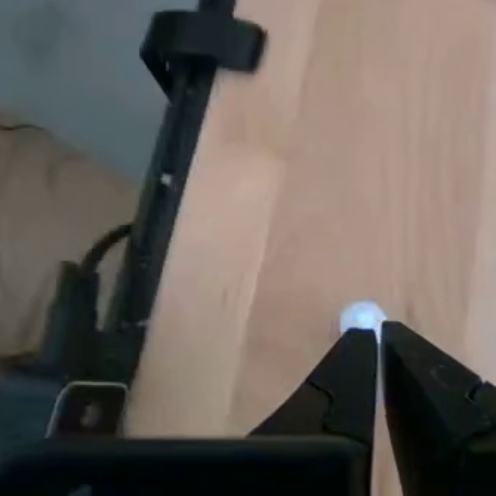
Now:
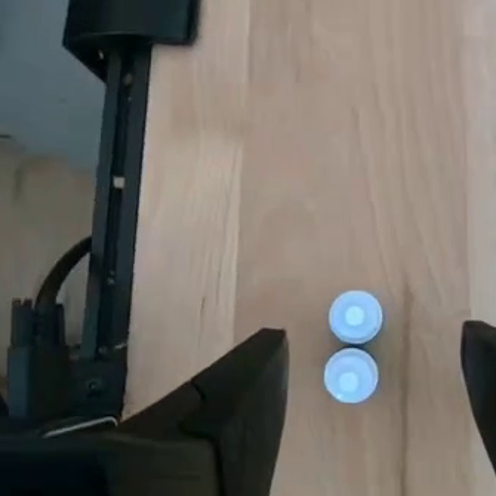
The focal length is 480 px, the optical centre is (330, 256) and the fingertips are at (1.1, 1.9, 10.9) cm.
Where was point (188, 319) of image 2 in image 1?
[209, 308]
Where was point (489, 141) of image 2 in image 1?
out of view
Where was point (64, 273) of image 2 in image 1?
[106, 248]
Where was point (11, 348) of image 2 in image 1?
[54, 305]
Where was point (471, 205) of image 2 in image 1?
[477, 248]
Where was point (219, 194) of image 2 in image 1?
[255, 204]
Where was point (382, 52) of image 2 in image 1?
[418, 105]
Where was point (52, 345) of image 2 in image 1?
[86, 309]
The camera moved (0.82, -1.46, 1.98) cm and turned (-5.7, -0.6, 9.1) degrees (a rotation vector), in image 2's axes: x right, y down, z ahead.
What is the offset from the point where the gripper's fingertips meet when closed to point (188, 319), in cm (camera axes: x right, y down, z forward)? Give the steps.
Same point in image 1: (209, 308)
Lens distortion: small
Corrected for the turn = (209, 308) rotated by (5.7, 0.6, -9.1) degrees = (221, 278)
Disparity in y = 278 − 319 = -41 px
Pixels from centre = 278 − 256 = 22 px
Depth = (focal length × move down − pixels from centre × move ahead) / disparity = (480 × (-1.46) − 22 × 1.98) / (-41) = (-700.8 − 43.56) / (-41) = -744.36 / (-41) = 18.2 cm
Right of the camera = (x − centre x) × depth / focal length = (188 − 330) × 18.2 / 480 = -5.4 cm
Down from the camera = (y − centre y) × depth / focal length = (319 − 256) × 18.2 / 480 = 2.4 cm
Offset = (right, down, depth) − fingertips = (-5.4, 2.4, 18.2) − (1.1, 1.9, 10.9) = (-6.5, 0.5, 7.3) cm
Is that point where the fingertips would close? no
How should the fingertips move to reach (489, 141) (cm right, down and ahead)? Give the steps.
Same point in image 1: out of view, so can't triangulate
Estimated depth ≈ 19.2 cm
Right of the camera = (x − centre x) × depth / focal length = (489 − 330) × 19.2 / 480 = 6.4 cm
Down from the camera = (y − centre y) × depth / focal length = (141 − 256) × 19.2 / 480 = -4.6 cm
Offset = (right, down, depth) − fingertips = (6.4, -4.6, 19.2) − (1.1, 1.9, 10.9) = (5.3, -6.5, 8.3) cm
Is that point where the fingertips would close? no
